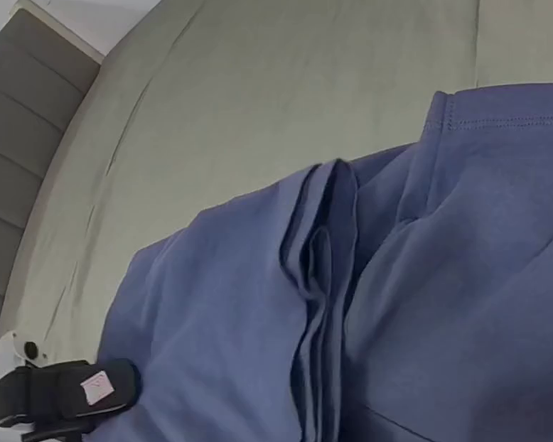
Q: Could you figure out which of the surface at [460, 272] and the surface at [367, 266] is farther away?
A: surface at [367, 266]
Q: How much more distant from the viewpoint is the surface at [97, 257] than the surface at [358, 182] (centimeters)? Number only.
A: 24.5
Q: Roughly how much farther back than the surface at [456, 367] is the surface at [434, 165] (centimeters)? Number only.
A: 4.6
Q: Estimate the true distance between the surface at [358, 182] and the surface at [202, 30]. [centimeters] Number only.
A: 49.4
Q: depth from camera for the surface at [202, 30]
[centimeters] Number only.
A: 57.7
